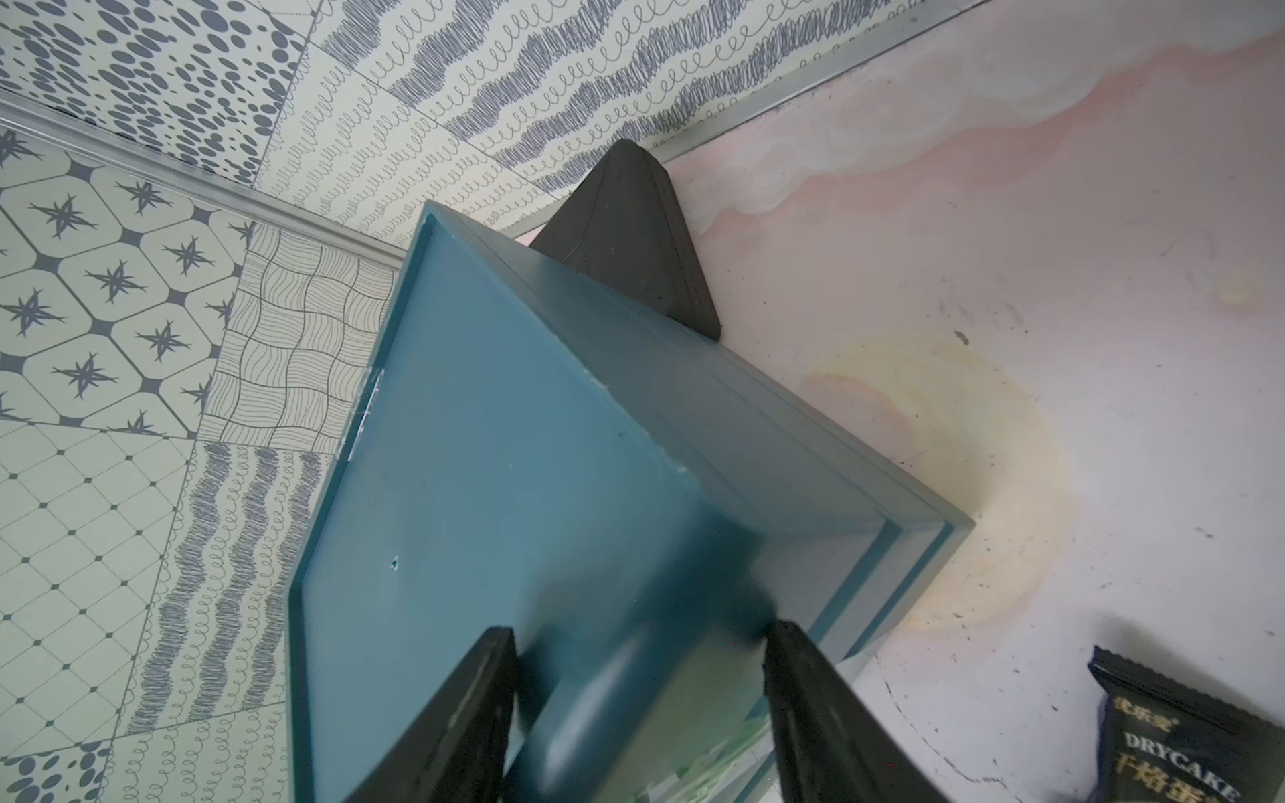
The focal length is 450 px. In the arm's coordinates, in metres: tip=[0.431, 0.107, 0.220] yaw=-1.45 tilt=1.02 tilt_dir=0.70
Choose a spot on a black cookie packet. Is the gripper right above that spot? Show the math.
Black cookie packet: pixel (1166, 757)
Spot straight below the gripper: (638, 651)
Gap right in the image ~ 0.084 m
Gap up in the image ~ -0.044 m
Image right, in the arm's axes = (cos(yaw), sin(yaw)) = (cos(-1.45), sin(-1.45)) = (0.121, -0.993)
Image up, in the arm's axes = (-sin(yaw), cos(yaw)) = (0.993, 0.121)
Move = gap right * image right + gap up * image up = 0.084 * (0.121, -0.993) + (-0.044) * (0.993, 0.121) = (-0.034, -0.089) m
New position = tip + move = (0.431, 0.107) + (-0.034, -0.089) = (0.397, 0.018) m
Length of the move = sqrt((-0.034)**2 + (-0.089)**2) = 0.095 m
Lined up (within 0.02 m)? 0.095 >= 0.02, so no
